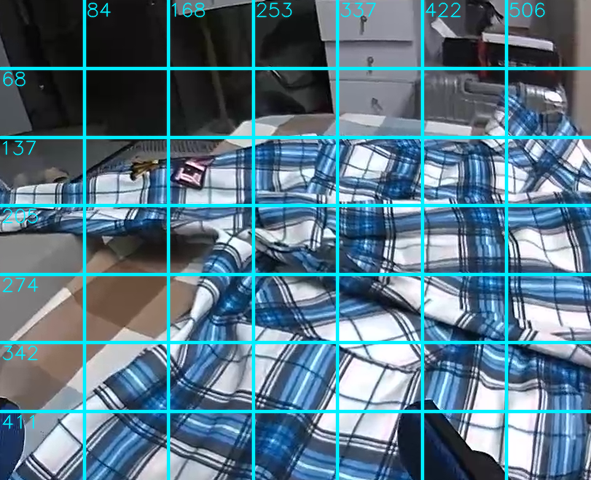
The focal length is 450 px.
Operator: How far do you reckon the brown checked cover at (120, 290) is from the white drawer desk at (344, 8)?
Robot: 1329 millimetres
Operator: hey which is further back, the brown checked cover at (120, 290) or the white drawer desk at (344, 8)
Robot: the white drawer desk
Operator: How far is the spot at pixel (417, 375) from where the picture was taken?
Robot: 235 millimetres
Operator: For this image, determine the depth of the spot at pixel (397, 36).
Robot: 1339 millimetres
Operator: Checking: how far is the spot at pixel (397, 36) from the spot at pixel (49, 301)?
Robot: 1358 millimetres
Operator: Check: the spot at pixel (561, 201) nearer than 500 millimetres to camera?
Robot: yes
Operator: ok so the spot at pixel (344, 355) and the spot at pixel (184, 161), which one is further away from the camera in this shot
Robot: the spot at pixel (184, 161)
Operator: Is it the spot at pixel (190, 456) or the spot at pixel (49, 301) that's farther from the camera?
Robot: the spot at pixel (49, 301)
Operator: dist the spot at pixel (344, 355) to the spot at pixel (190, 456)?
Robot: 103 millimetres
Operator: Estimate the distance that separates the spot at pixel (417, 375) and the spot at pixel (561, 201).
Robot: 212 millimetres
